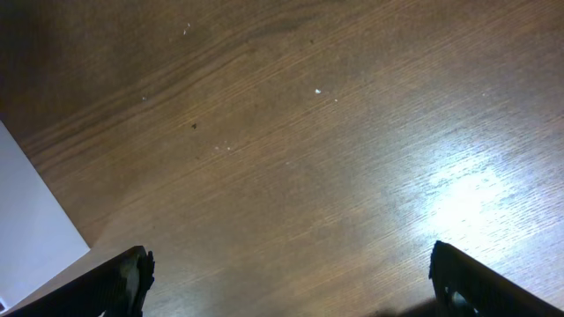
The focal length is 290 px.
Query: Judging from the image, how far is the point at (285,50) from the point at (338,93)?
[1] 0.7 cm
[2] 3.1 cm
[3] 6.3 cm
[4] 1.5 cm
Result: 3
Query: I want to know how far the point at (463,244) is from the camera.
[1] 29.2 cm
[2] 14.3 cm
Result: 1
Query: What's the z-distance of the point at (513,196) from the camera?
[1] 19.1 cm
[2] 8.8 cm
[3] 12.9 cm
[4] 28.0 cm
Result: 4
